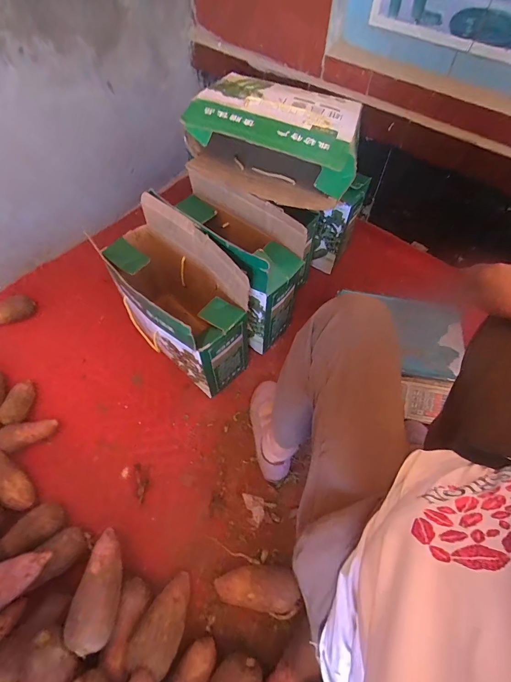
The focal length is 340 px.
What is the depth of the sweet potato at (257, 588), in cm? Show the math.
Endpoints: (214, 579), (300, 604)
Actual span ~ 17.4 cm
Apparent span = sqrt((300 - 214)**2 + (604 - 579)**2) = 90 px
Distance = focal length * actual span / apparent span = 340 * 17.4 / 90 = 65.7 cm
